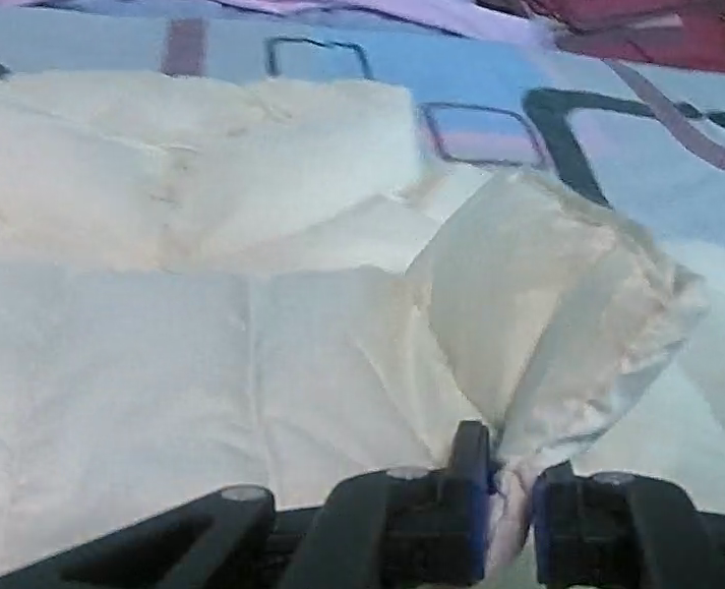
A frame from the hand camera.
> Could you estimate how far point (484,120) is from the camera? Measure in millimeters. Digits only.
444
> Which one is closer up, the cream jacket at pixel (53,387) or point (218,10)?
cream jacket at pixel (53,387)
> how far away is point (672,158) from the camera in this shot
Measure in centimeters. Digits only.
45.5
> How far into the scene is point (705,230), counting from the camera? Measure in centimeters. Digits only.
39.2
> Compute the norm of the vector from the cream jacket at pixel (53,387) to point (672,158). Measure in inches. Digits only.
15.5
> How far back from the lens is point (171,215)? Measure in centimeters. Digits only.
29.0
